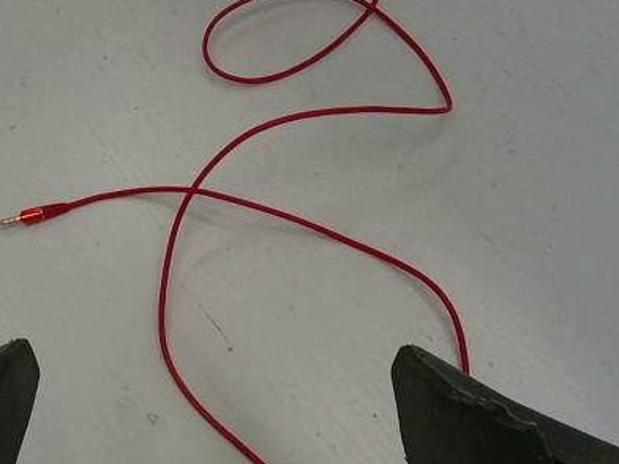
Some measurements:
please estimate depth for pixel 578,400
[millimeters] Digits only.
279
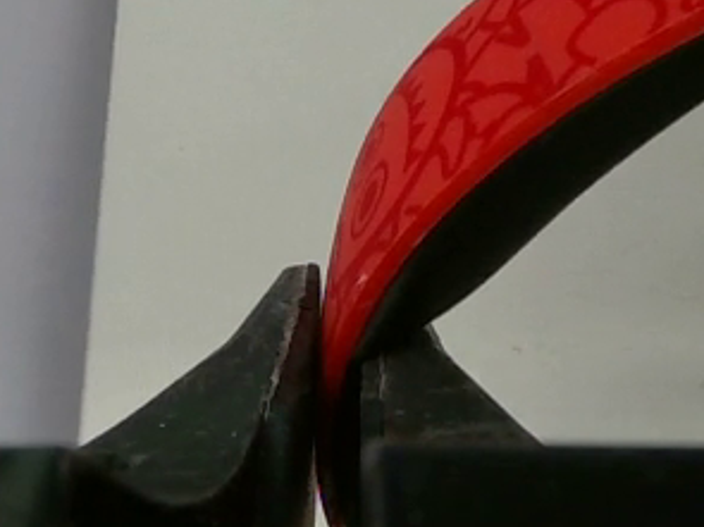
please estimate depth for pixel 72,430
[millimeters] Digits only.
706
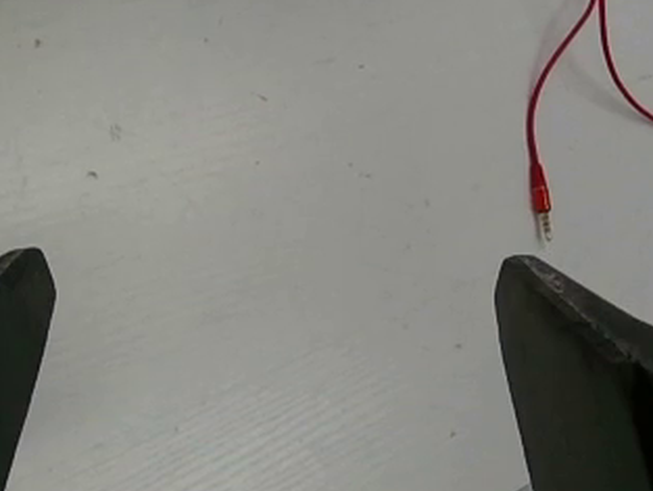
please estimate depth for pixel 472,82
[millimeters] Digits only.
400
